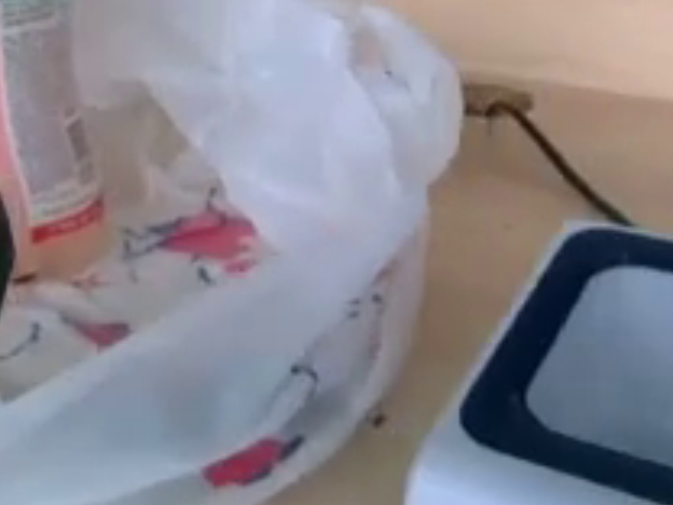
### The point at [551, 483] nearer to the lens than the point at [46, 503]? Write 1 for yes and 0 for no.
1

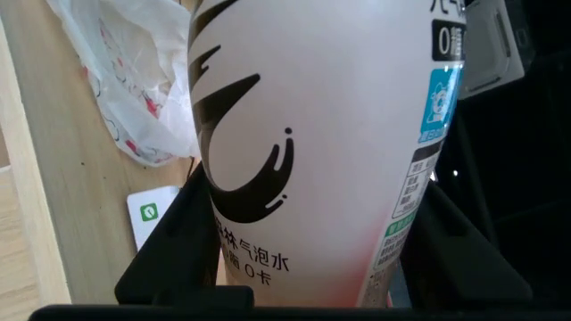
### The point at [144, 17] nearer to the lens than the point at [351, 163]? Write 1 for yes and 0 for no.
0

